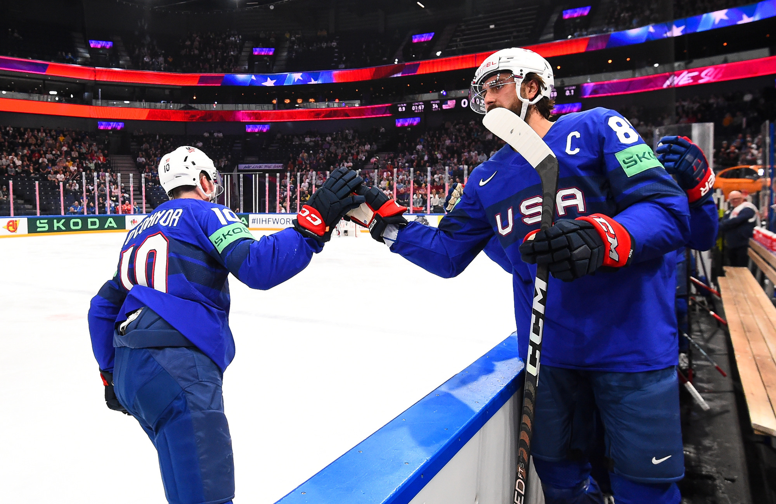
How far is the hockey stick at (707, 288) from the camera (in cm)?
439.5
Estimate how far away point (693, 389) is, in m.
2.975
